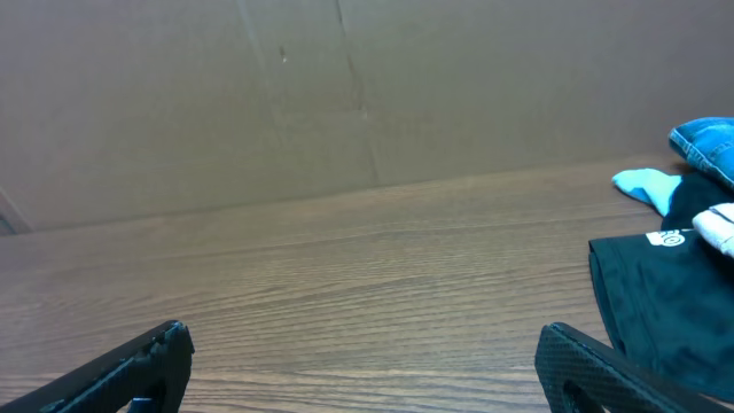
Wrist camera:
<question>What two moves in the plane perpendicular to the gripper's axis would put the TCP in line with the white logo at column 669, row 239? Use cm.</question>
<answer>28.2cm to the right, 9.9cm down</answer>
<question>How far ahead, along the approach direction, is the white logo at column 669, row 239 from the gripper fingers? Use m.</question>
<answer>0.228m</answer>
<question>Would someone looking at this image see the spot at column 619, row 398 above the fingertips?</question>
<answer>no</answer>
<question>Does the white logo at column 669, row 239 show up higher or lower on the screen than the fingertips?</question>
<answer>higher</answer>
